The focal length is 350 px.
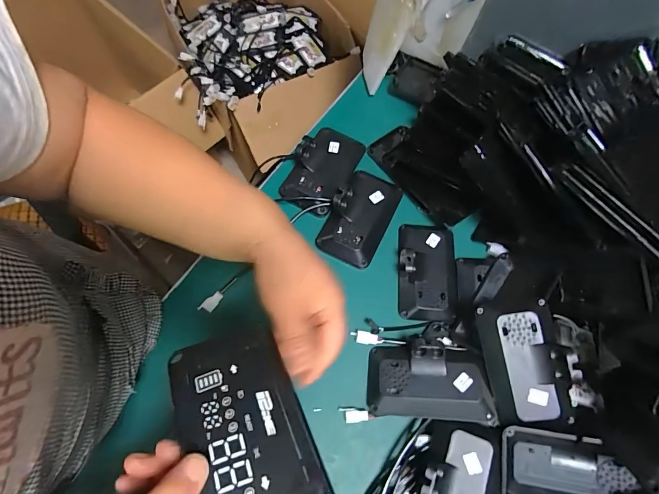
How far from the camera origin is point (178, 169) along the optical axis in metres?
0.29

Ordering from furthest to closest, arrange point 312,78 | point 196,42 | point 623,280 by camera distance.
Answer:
1. point 196,42
2. point 312,78
3. point 623,280

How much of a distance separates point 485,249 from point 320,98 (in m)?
0.73

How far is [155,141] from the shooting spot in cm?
29.0

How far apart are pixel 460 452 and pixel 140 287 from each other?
1.560 ft

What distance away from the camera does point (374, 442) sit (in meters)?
0.46

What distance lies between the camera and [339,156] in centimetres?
59.6

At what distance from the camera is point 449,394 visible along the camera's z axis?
44.4 cm

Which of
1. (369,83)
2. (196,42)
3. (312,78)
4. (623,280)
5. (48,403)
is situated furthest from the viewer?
(196,42)

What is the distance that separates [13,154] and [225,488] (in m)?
0.26

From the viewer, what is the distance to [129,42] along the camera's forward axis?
3.819ft

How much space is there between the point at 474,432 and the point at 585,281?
0.798ft

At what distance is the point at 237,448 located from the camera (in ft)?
0.79

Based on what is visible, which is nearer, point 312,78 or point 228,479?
point 228,479

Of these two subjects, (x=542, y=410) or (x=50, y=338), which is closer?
(x=50, y=338)

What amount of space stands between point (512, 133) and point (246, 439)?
0.48 metres

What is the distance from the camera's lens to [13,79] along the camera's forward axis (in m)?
0.22

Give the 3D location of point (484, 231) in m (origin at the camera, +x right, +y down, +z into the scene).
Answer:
(0.254, -0.025, 0.570)

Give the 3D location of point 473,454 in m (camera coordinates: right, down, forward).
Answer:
(0.172, 0.248, 0.417)

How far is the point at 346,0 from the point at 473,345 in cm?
130.4

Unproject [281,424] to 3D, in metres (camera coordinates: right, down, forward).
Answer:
(-0.035, 0.130, 0.254)

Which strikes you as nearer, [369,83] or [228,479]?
[228,479]

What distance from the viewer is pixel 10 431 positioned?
0.734 ft
